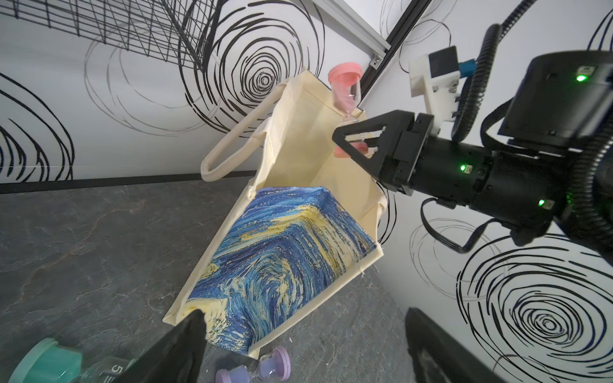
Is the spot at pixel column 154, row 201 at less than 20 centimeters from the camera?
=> no
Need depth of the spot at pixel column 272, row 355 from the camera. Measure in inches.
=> About 13.6 inches.
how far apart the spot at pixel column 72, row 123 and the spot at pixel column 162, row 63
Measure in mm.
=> Best guess: 168 millimeters.
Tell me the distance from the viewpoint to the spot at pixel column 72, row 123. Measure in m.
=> Roughly 0.344 meters.
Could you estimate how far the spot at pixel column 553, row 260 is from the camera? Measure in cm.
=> The camera is 42.9 centimeters from the spot at pixel column 553, row 260.
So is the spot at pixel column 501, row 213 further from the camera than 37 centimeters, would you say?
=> no
